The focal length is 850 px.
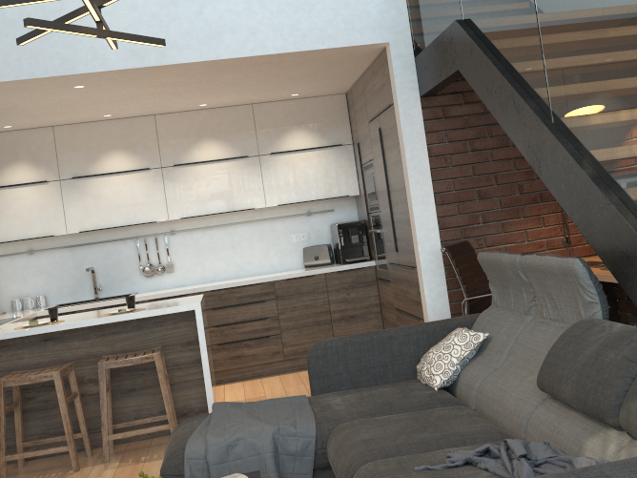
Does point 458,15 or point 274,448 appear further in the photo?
point 458,15

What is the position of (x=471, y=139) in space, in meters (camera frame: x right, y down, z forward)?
(1.05, -0.68, 5.74)

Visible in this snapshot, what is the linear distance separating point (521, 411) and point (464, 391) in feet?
2.33

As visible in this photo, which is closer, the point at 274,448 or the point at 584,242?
the point at 274,448

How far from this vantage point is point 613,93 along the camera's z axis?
3018mm

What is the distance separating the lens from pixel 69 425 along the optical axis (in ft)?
17.0

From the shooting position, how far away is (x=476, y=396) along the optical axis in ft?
12.1

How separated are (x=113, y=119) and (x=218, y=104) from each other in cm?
93

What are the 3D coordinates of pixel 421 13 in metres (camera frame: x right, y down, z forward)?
(0.68, -1.49, 5.49)

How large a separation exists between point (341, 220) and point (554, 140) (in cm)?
461

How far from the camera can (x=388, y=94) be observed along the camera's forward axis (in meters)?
5.93

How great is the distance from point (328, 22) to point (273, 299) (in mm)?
2708

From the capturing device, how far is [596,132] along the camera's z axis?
10.5 feet

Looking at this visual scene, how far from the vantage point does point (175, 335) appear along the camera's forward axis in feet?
18.8

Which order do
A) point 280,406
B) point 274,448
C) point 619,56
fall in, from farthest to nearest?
point 280,406 → point 274,448 → point 619,56

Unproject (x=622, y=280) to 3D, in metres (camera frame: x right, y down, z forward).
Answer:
(1.13, 0.16, 3.09)

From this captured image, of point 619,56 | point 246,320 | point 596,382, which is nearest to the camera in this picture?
point 596,382

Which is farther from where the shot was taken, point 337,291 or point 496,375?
point 337,291

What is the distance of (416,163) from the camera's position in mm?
5685

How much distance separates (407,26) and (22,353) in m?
3.32

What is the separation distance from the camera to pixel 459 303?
5724 mm

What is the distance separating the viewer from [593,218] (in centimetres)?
325

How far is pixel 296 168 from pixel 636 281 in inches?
195
